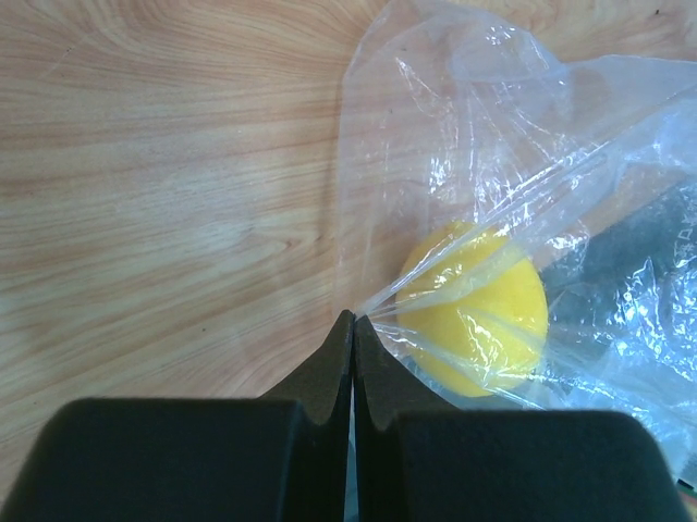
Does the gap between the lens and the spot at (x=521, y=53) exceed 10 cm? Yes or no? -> Yes.
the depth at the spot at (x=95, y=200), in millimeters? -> About 123 mm.
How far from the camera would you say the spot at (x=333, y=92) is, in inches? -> About 6.6 in.
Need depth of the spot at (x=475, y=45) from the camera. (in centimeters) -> About 21.0 cm.
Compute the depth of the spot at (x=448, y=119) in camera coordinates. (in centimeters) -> About 20.7 cm.
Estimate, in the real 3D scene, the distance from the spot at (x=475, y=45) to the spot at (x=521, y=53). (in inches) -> About 1.6 in.
